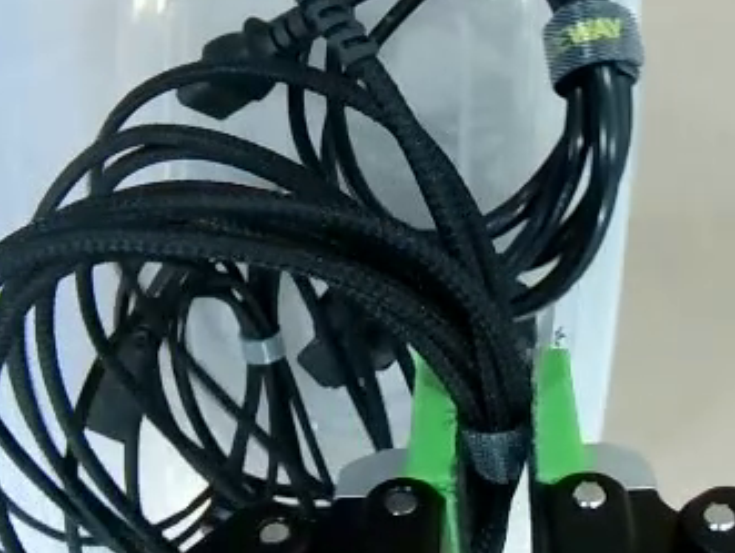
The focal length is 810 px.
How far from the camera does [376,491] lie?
0.111 m

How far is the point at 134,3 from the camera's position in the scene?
0.942ft

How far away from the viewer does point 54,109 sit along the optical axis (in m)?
0.282

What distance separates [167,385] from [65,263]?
0.213m

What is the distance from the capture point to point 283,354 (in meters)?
0.318

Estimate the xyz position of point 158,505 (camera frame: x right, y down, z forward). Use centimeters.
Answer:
(-10.4, 11.2, 37.7)

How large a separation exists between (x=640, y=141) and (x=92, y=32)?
211 millimetres

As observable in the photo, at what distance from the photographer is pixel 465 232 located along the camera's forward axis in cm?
13.6

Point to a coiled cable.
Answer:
[265,236]

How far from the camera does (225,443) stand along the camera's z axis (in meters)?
0.349

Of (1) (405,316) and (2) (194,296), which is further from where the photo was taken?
(2) (194,296)

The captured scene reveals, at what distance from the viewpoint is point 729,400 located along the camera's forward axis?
315 mm

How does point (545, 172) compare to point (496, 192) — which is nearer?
point (545, 172)

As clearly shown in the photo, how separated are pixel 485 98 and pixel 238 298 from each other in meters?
0.119

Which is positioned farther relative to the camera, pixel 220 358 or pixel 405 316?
pixel 220 358

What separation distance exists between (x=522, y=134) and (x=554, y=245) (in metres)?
0.128

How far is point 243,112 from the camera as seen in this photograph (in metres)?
0.298

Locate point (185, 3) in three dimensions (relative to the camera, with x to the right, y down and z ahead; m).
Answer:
(-0.071, -0.100, 0.286)
